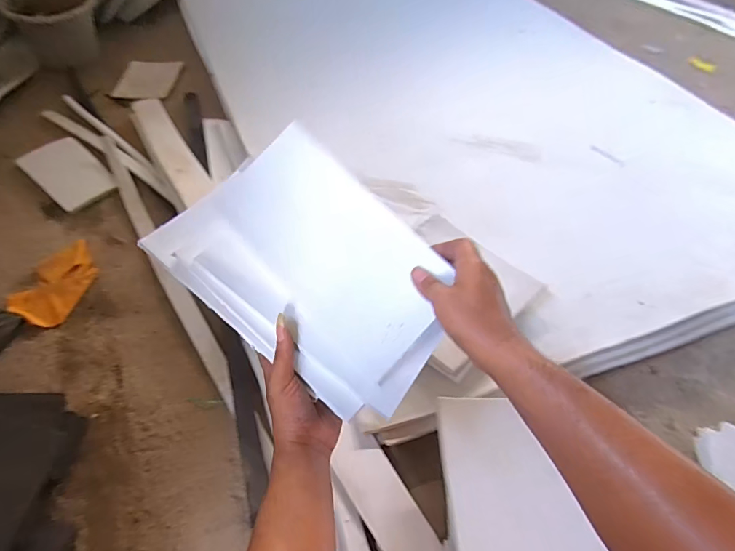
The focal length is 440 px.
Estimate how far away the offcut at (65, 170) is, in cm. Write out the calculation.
Opposite edges: (15, 159), (115, 188)
Actual span ~ 26.9 cm
Span in pixels = sqrt((115 - 15)**2 + (188 - 159)**2) = 104 px
Depth = focal length * actual span / span in pixels = 440 * 26.9 / 104 = 113.8 cm
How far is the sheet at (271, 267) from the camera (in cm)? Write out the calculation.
Opposite edges: (199, 199), (409, 389)
Actual span ~ 30.7 cm
Span in pixels = sqrt((409 - 199)**2 + (389 - 199)**2) = 283 px
Depth = focal length * actual span / span in pixels = 440 * 30.7 / 283 = 47.7 cm
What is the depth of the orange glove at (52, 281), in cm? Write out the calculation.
Opposite edges: (86, 241), (15, 314)
Actual span ~ 22.0 cm
Span in pixels = sqrt((86 - 15)**2 + (314 - 241)**2) = 102 px
Depth = focal length * actual span / span in pixels = 440 * 22.0 / 102 = 94.9 cm
